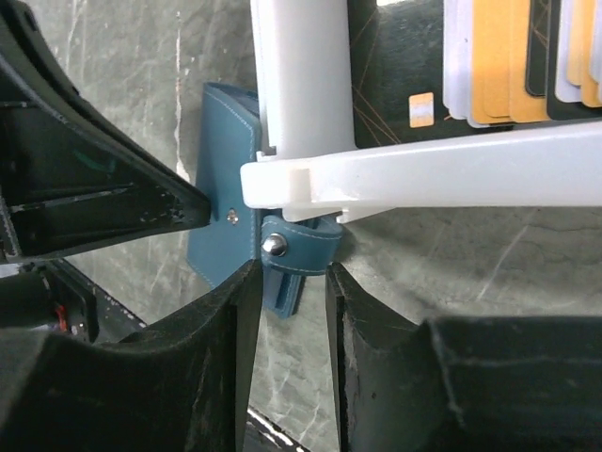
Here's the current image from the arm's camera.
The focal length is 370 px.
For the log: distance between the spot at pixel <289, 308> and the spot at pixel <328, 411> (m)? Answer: 0.057 m.
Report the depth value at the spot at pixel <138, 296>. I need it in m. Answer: 0.304 m.
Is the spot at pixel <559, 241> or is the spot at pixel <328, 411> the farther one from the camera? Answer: The spot at pixel <328, 411>.
